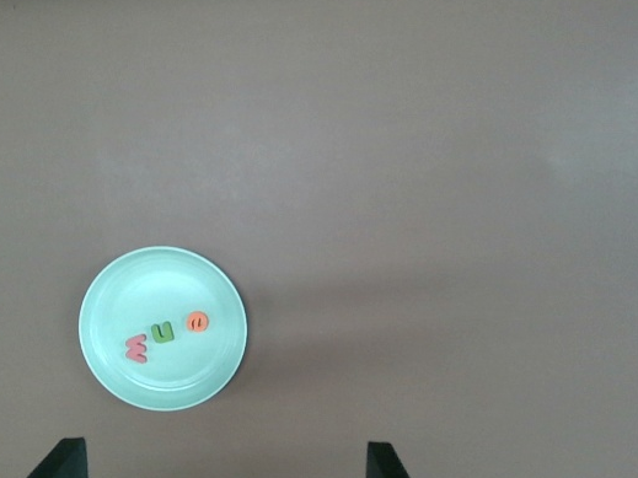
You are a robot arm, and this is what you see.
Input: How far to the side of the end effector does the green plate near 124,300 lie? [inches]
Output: Left 6.0 in
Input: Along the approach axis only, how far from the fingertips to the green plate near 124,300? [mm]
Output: Approx. 416 mm
